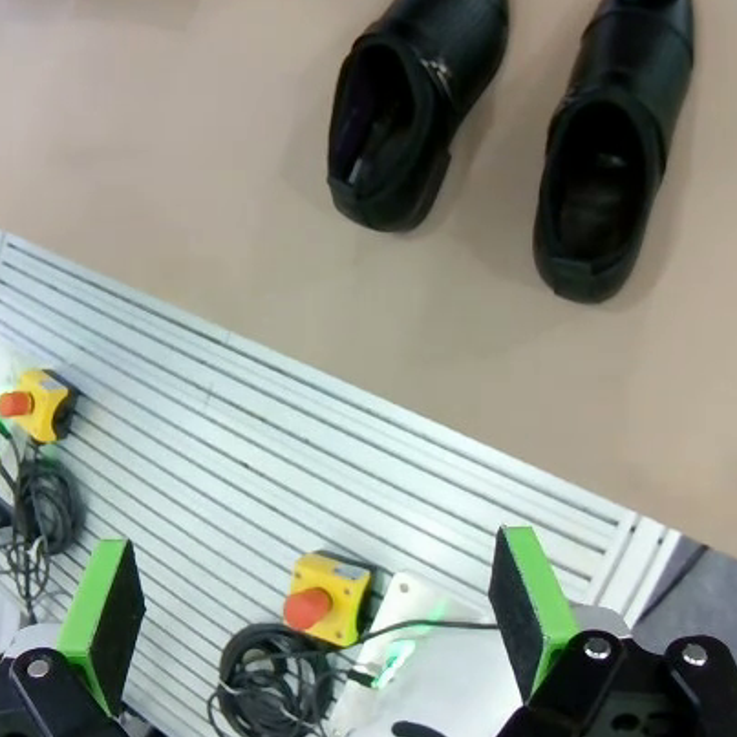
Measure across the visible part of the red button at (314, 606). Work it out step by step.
Real size ≈ 4.9 cm
Edge pixels: (283, 616), (331, 602)
Size in pixels = √((331 - 283)² + (616 - 602)²) = 50 px
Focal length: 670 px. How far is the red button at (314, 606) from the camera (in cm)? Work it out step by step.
Depth = focal length · real size / size in pixels = 670 · 4.9 / 50 = 65.7 cm
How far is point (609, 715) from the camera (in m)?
0.087
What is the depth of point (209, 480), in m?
0.791
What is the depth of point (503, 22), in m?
0.459
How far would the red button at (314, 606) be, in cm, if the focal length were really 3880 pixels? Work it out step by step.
Depth = focal length · real size / size in pixels = 3880 · 4.9 / 50 = 380.2 cm
